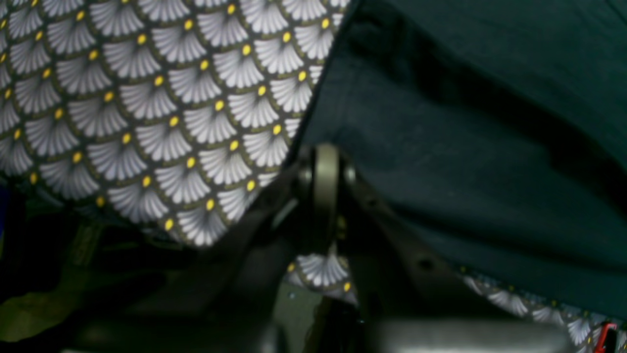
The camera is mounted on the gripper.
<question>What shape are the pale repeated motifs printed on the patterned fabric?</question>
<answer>The pale motifs are shaped like fans.</answer>
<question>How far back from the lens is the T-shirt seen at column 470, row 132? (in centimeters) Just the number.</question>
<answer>18.9</answer>
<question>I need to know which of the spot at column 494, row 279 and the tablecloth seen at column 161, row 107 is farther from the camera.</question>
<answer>spot at column 494, row 279</answer>
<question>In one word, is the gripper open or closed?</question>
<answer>Closed</answer>
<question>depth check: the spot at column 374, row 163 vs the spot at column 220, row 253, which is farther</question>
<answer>spot at column 374, row 163</answer>
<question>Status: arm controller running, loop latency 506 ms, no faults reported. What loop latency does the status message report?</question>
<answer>506 ms</answer>
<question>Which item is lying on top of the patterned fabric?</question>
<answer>A dark, plain cloth</answer>
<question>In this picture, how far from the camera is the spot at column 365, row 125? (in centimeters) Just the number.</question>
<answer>17.8</answer>
